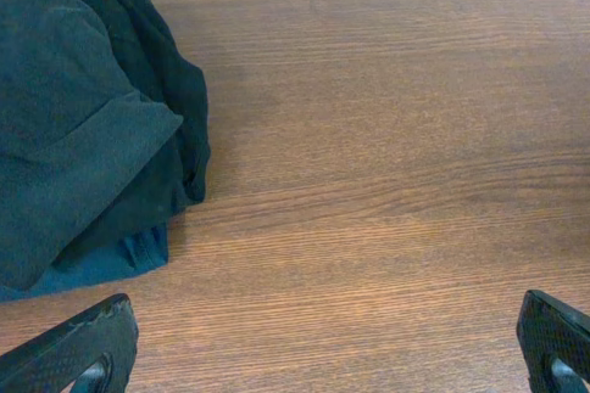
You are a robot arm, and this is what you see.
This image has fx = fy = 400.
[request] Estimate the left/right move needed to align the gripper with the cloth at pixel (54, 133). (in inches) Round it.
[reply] left 7in
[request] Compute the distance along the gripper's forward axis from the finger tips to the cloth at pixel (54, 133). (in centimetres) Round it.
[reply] 16cm
